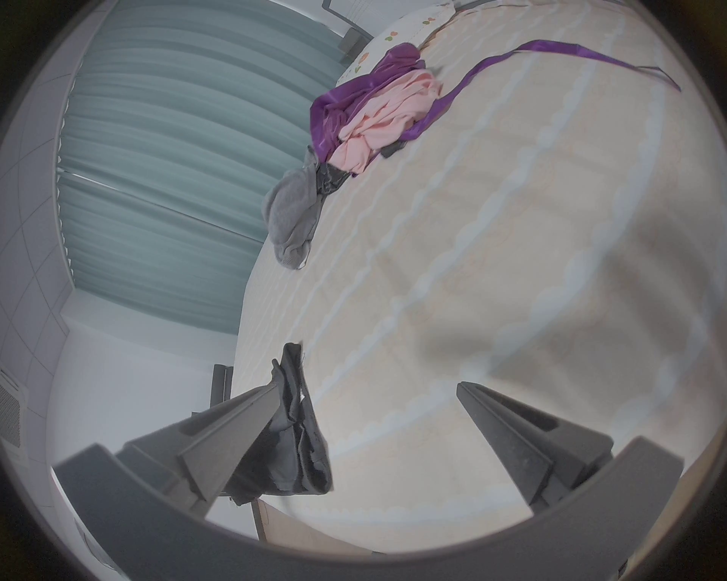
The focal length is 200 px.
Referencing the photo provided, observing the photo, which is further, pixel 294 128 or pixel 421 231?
pixel 294 128

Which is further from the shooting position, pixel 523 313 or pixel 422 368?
pixel 422 368

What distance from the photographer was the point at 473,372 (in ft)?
0.353

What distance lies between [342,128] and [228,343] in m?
2.892

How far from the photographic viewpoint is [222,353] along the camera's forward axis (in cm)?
217.0

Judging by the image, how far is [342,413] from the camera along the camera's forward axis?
191 millimetres

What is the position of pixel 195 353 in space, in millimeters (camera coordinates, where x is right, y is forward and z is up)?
(-2098, 1933, -781)

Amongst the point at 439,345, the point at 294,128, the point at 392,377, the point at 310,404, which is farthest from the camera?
the point at 294,128

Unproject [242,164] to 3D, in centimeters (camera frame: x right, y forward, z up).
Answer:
(-87.6, 114.1, 92.0)

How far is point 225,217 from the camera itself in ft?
4.493

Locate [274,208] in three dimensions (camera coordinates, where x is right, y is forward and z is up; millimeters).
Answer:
(-202, 407, 187)

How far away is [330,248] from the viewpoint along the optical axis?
0.326m

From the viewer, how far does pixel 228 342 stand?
2319 mm

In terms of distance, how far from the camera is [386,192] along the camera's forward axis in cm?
23.8

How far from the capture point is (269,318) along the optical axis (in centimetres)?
54.3

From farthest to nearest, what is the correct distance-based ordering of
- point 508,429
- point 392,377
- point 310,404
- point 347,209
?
point 347,209 > point 310,404 > point 392,377 > point 508,429

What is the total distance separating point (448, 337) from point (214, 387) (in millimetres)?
2803

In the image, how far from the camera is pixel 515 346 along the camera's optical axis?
9.3 cm

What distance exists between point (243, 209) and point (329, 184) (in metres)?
1.391

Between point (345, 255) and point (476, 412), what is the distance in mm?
241

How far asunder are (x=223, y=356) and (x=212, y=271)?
1216 mm

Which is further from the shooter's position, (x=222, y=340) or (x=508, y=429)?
(x=222, y=340)

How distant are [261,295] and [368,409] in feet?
2.437
